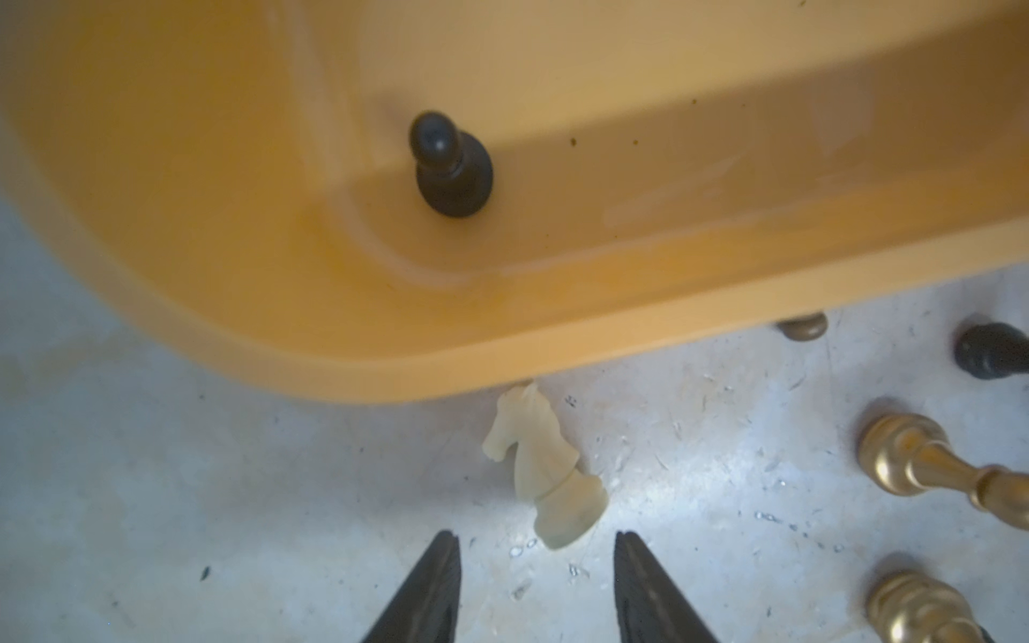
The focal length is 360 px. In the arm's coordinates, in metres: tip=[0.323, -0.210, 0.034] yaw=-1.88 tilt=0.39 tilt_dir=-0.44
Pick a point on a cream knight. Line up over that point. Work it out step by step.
Cream knight: at (536, 446)
Going straight down, the gripper lands at: (522, 507)
Gap right in the image ~ 0.005 m
Gap up in the image ~ 0.018 m
Image right, in the arm's axes = (cos(yaw), sin(yaw)) = (cos(-1.88), sin(-1.88)) = (-0.304, -0.953)
Image up, in the arm's axes = (-sin(yaw), cos(yaw)) = (0.953, -0.304)
Move = gap right * image right + gap up * image up = 0.005 * (-0.304, -0.953) + 0.018 * (0.953, -0.304) = (0.016, -0.010) m
New position = tip + move = (0.323, -0.210) + (0.016, -0.010) = (0.339, -0.220) m
Length of the move = sqrt(0.016**2 + (-0.010)**2) = 0.019 m
Lined up to begin with (within 0.02 m)? 0.019 < 0.02, so yes
